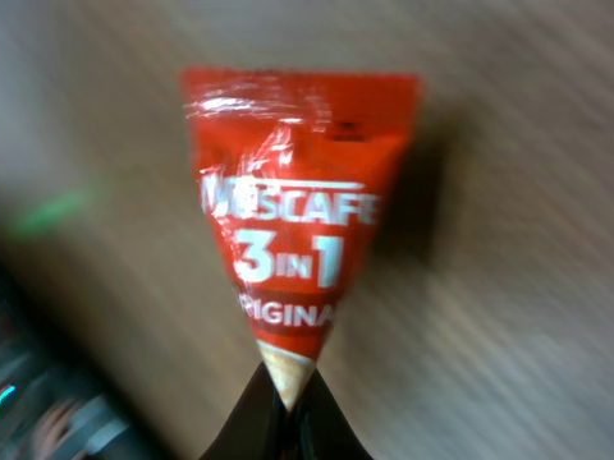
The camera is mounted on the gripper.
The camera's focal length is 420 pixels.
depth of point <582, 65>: 6.4 cm
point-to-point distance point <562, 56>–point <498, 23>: 1.1 cm
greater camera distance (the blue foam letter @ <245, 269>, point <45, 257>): not in frame
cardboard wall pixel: cardboard wall not found
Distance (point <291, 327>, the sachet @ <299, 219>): 1.8 cm
